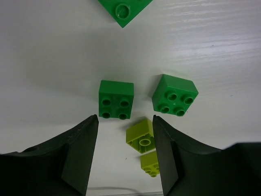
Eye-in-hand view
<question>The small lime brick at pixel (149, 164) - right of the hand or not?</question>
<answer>yes</answer>
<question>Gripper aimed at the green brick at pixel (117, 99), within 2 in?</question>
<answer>yes</answer>
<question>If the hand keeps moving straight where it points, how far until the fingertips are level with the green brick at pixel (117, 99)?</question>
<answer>Approx. 9 mm.</answer>
